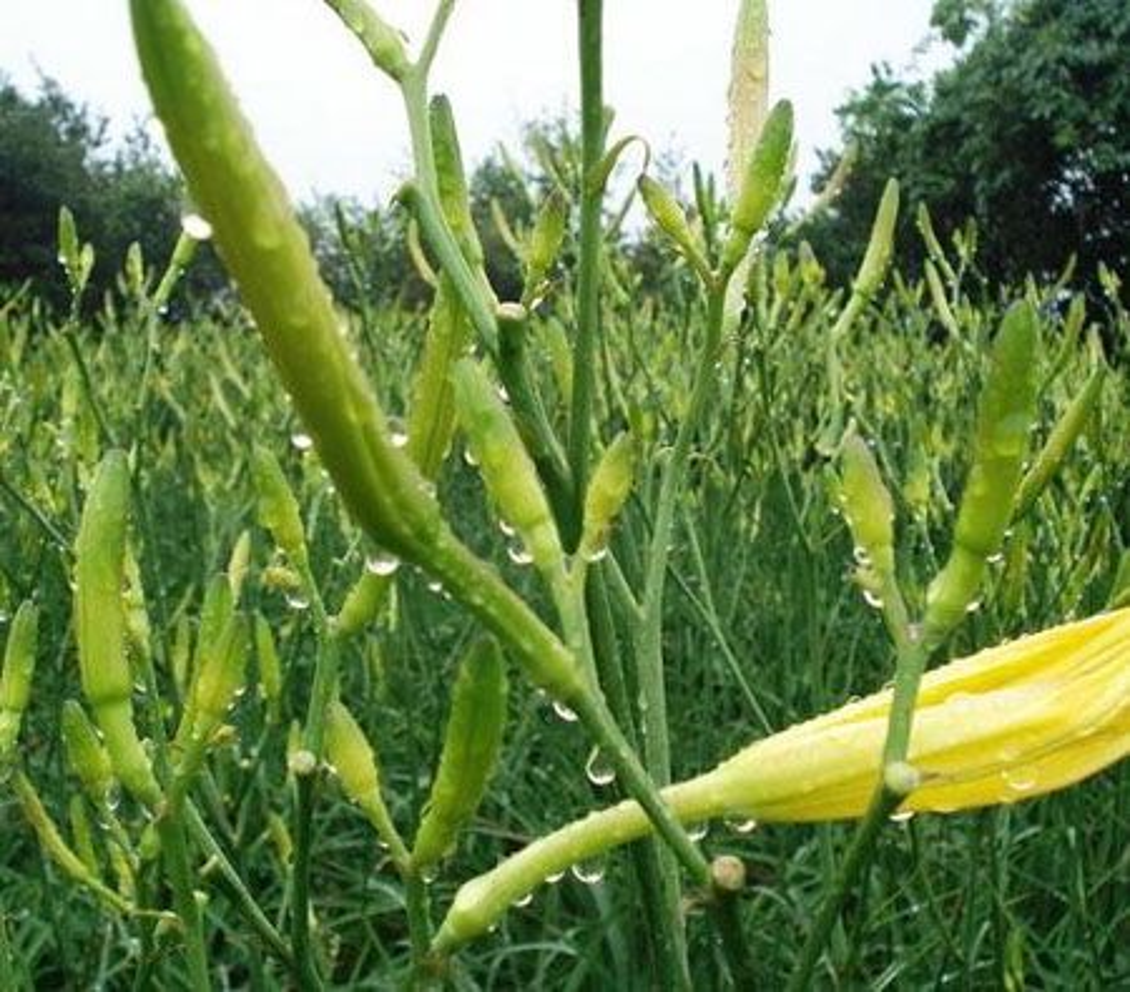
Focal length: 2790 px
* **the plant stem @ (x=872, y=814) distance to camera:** 0.49 m
